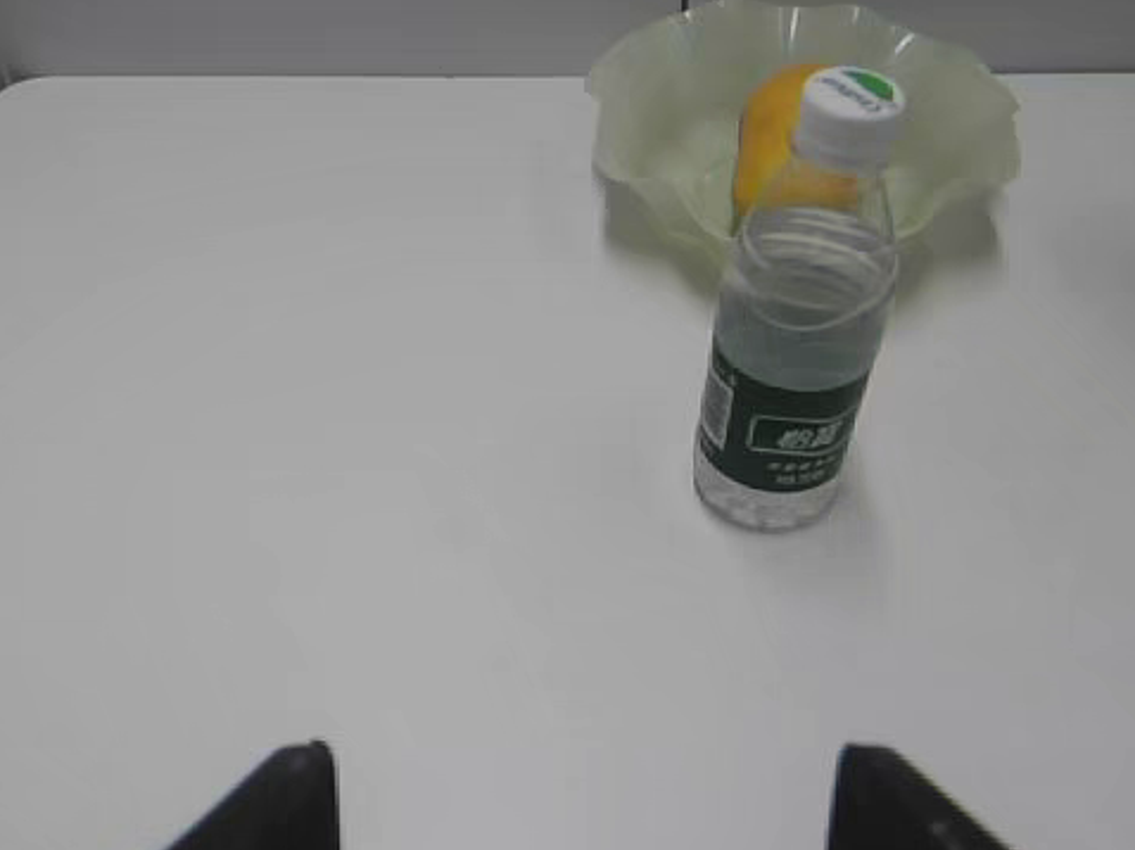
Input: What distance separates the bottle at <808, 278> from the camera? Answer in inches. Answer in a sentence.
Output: Along the camera's viewing axis, the bottle at <808, 278> is 14.6 in out.
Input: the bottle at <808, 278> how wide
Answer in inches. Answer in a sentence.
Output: From the image, the width of the bottle at <808, 278> is estimated at 2.1 in.
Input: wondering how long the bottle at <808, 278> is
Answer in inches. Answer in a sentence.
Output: In the real world, the longest dimension of the bottle at <808, 278> is about 6.6 in.
